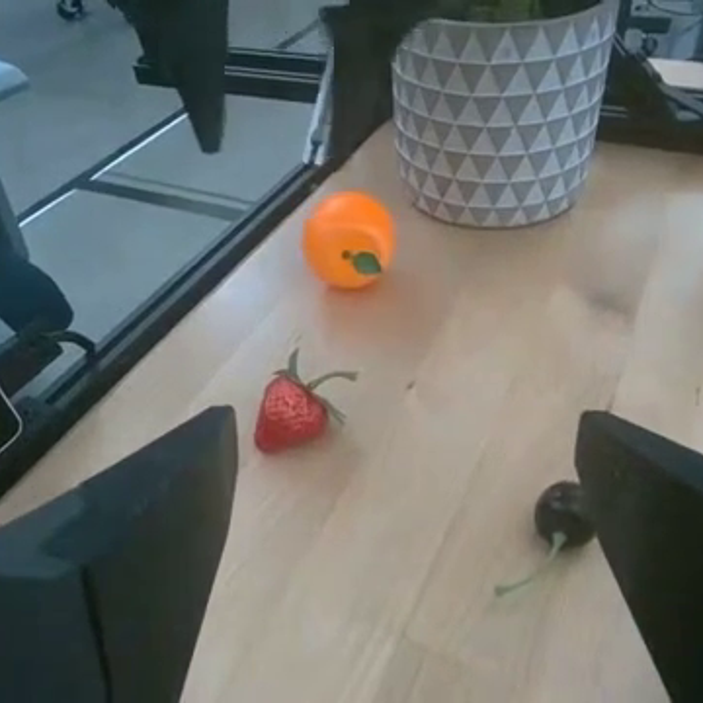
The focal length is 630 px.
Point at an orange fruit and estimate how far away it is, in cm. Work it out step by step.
Location: (346, 237)
Edge pixels: (348, 192), (348, 288)
Apparent size = 288 − 192 = 96 px
Actual size ≈ 5.4 cm
Depth = focal length × actual size ÷ apparent size = 630 × 5.4 ÷ 96 = 35.4 cm
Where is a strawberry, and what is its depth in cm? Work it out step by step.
Location: (295, 411)
Edge pixels: (265, 395), (327, 419)
Apparent size = √((327 − 265)² + (419 − 395)²) = 66 px
Actual size ≈ 3.0 cm
Depth = focal length × actual size ÷ apparent size = 630 × 3.0 ÷ 66 = 28.6 cm
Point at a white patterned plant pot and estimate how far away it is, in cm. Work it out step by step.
Location: (498, 84)
Edge pixels: (397, 127), (597, 110)
Apparent size = √((597 − 397)² + (127 − 110)²) = 201 px
Actual size ≈ 12.2 cm
Depth = focal length × actual size ÷ apparent size = 630 × 12.2 ÷ 201 = 38.2 cm
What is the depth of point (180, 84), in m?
0.30
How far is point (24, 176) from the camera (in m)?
2.64
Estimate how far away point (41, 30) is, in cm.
424.4
